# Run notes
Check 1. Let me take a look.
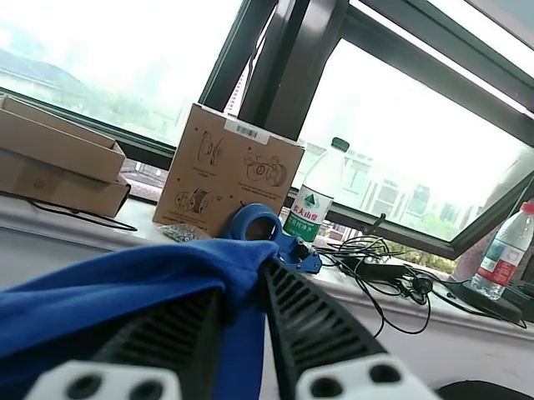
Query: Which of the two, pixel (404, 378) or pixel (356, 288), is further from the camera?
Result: pixel (356, 288)
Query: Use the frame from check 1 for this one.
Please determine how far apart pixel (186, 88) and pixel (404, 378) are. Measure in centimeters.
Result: 87.0 centimetres
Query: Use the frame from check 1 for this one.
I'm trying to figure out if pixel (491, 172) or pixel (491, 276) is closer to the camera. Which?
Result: pixel (491, 276)
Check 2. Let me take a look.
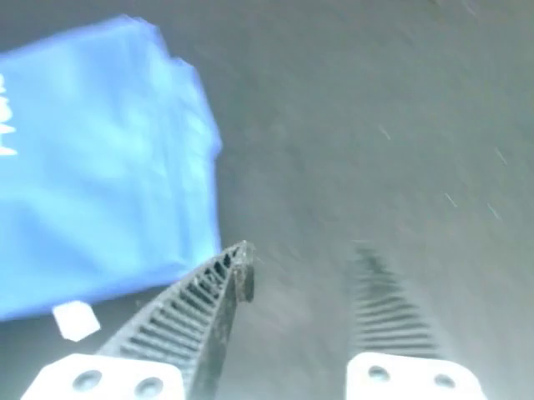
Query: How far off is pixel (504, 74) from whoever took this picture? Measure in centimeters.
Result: 27.2 centimetres
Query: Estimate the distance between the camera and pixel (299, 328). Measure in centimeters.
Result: 22.0 centimetres
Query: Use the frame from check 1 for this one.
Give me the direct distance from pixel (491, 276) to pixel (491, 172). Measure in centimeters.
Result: 46.2 centimetres
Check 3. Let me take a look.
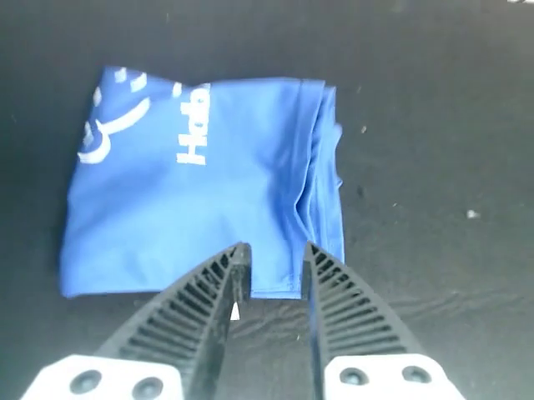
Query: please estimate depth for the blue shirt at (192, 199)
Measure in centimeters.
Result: 26.3 centimetres
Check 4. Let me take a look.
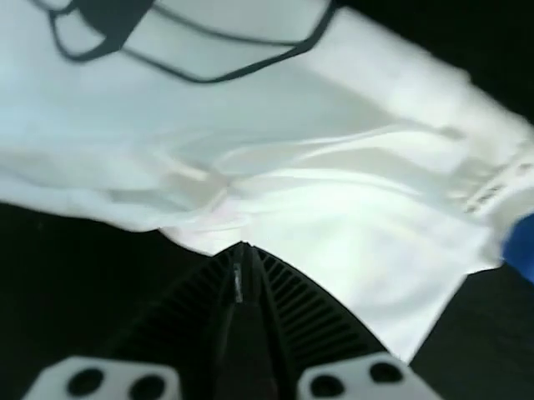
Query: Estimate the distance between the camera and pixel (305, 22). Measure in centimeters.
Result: 14.7 centimetres
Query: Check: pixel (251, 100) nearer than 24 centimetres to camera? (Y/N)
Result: Y
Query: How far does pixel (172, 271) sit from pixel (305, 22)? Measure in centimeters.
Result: 13.8 centimetres
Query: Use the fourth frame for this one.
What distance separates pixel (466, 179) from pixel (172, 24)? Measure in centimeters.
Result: 14.3 centimetres
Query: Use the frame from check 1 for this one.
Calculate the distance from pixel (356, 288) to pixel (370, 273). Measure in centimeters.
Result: 8.6 centimetres
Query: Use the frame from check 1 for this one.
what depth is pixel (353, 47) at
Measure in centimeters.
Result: 90.4 centimetres
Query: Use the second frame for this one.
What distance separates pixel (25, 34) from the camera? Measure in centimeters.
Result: 23.4 centimetres
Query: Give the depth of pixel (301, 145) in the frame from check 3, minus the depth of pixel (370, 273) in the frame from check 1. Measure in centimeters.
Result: -41.5 centimetres
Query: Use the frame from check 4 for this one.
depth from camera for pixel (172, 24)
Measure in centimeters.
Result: 15.0 centimetres
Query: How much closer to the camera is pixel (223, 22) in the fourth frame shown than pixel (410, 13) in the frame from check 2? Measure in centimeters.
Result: 12.4 centimetres
